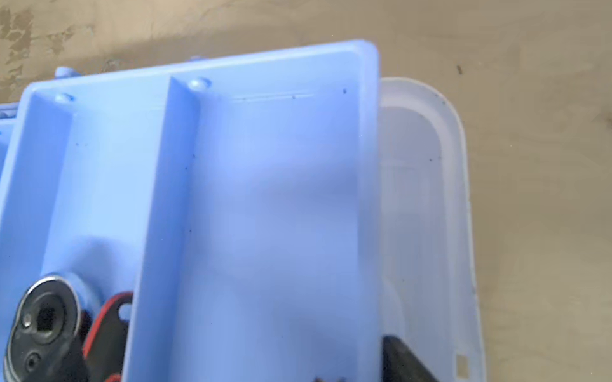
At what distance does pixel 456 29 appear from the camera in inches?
9.17

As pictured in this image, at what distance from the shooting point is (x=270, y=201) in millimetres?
132

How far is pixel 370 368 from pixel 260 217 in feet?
0.17

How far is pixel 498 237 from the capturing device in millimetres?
212

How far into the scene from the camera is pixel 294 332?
12.5cm

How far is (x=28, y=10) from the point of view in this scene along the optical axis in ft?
1.15

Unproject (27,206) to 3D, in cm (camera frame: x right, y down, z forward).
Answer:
(-10.2, 0.6, 14.4)

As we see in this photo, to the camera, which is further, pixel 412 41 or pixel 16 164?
pixel 412 41

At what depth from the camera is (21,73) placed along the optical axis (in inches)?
13.23

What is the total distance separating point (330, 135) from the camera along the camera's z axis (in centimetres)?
13.1

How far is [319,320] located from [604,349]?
0.13 meters

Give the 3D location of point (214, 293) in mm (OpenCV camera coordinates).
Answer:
(-29, 28, 132)

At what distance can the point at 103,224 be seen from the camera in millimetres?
146

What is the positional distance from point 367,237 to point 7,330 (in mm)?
127

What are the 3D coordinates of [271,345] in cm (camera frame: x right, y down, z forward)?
(-1.1, 3.9, 12.6)

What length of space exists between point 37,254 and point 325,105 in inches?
4.53

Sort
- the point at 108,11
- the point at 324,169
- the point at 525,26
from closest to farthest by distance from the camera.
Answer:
the point at 324,169 → the point at 525,26 → the point at 108,11

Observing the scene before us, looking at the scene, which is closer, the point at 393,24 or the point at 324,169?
the point at 324,169

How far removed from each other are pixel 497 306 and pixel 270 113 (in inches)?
5.21

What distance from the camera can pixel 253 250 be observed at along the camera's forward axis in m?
0.13

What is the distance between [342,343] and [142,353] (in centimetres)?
5.5

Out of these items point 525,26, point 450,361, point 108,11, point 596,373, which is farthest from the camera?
point 108,11

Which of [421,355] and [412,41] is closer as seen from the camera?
[421,355]
